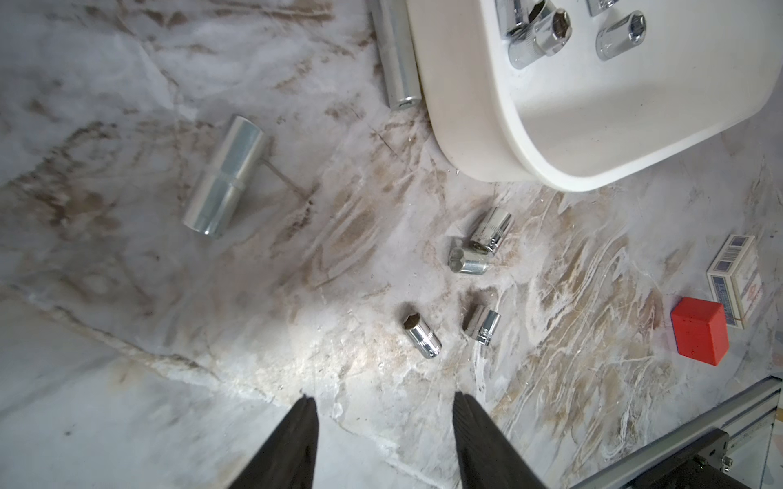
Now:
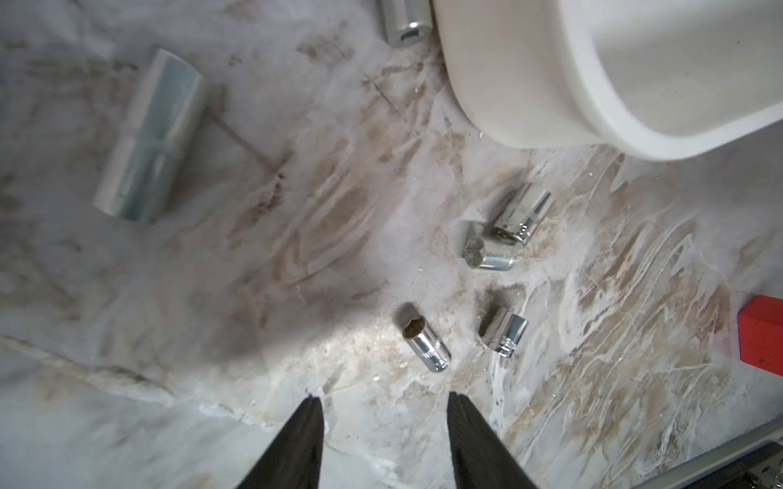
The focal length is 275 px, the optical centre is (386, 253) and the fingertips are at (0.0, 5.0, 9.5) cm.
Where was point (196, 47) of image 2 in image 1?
[254, 111]
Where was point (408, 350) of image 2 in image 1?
[406, 342]
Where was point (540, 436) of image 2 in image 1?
[517, 420]
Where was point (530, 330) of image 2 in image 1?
[503, 325]
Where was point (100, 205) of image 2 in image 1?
[187, 223]
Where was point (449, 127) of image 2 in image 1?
[434, 166]
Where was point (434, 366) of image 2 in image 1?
[428, 352]
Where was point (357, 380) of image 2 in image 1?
[366, 368]
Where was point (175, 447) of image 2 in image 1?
[216, 427]
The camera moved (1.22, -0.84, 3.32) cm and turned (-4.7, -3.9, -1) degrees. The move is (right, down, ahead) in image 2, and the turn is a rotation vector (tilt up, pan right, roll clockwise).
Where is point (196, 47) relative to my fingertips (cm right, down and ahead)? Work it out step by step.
Match in image 1: (254, 111)
Lens distortion: small
Without the rotation = (254, 111) rotated by (4.7, 3.9, 1) degrees = (273, 84)
Parallax in x = 273 - 196 = 77 px
Pixels from centre = 273 - 386 = -113 px
Depth = (focal length * move right - pixels from centre * move ahead) / parallax = (275 * 1.22 - (-113) * 3.32) / 77 = (335.5 - (-375.16)) / 77 = 710.66 / 77 = 9.2 cm
Right of the camera ≈ -6.4 cm
Down from the camera ≈ -6.5 cm
From the fingertips = (right, down, depth) - fingertips = (-6.4, -6.5, 9.2) - (0.0, 5.0, 9.5) = (-6.4, -11.5, -0.3) cm
Between the fingers? no
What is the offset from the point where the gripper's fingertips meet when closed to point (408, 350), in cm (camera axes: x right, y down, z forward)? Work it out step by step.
Match in image 1: (406, 342)
Lens distortion: small
Without the rotation = (406, 342) rotated by (4.7, 3.9, 1) degrees = (423, 319)
Parallax in y = 319 - 350 = -31 px
Pixels from centre = 319 - 253 = 66 px
Depth = (focal length * move down - pixels from centre * move ahead) / parallax = (275 * (-0.84) - 66 * 3.32) / (-31) = (-231 - 219.12) / (-31) = -450.12 / (-31) = 14.5 cm
Right of the camera ≈ 1.1 cm
Down from the camera ≈ 4.8 cm
From the fingertips = (right, down, depth) - fingertips = (1.1, 4.8, 14.5) - (0.0, 5.0, 9.5) = (1.1, -0.2, 5.0) cm
Between the fingers? no
